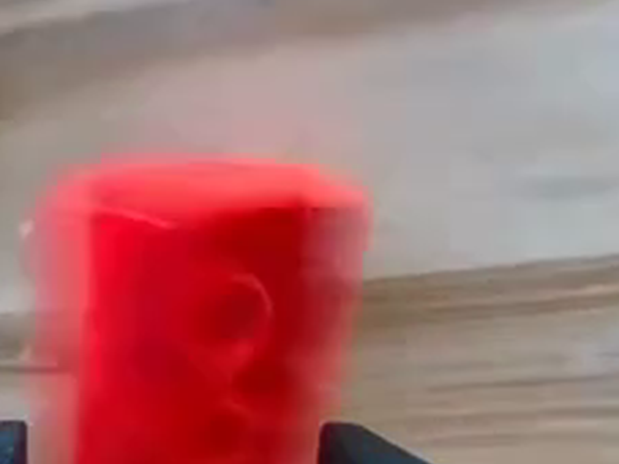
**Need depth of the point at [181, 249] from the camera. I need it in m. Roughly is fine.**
0.11 m

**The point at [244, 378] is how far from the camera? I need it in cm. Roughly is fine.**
12 cm

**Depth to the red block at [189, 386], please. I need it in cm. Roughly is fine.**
11 cm

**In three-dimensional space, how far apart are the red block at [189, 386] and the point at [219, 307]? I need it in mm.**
11 mm

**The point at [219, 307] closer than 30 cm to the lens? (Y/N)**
Y

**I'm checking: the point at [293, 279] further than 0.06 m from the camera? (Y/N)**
Y

